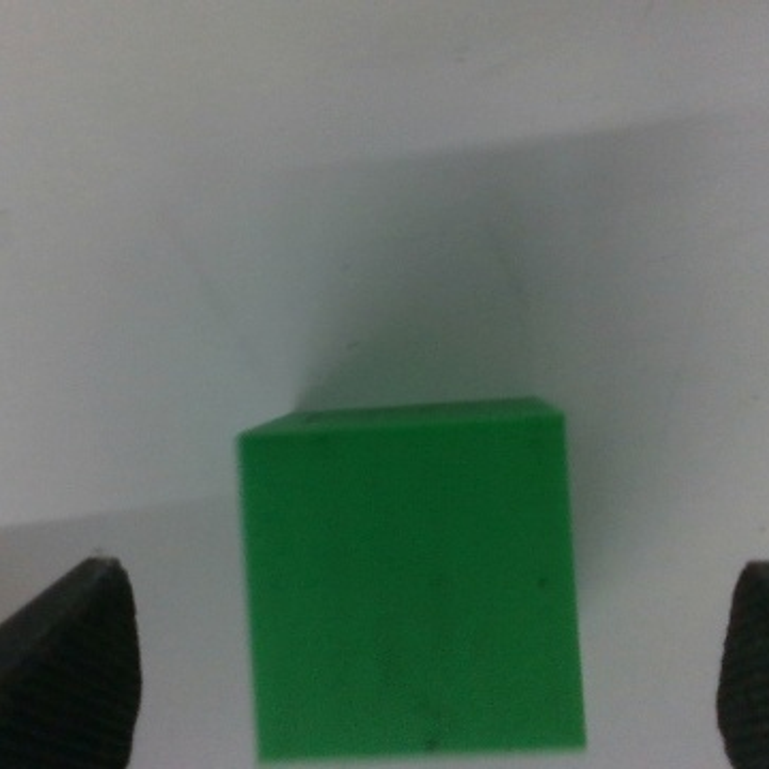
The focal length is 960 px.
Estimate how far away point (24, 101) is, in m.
0.191
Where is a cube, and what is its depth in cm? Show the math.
Pixel: (409, 575)
Edges: (246, 591), (574, 572)
Size in pixels = sqrt((574 - 246)^2 + (591 - 572)^2) = 329 px
Physical size: about 4.9 cm
Depth = focal length * physical size / size in pixels = 960 * 4.9 / 329 = 14.3 cm
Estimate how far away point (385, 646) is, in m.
0.144
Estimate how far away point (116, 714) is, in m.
0.112
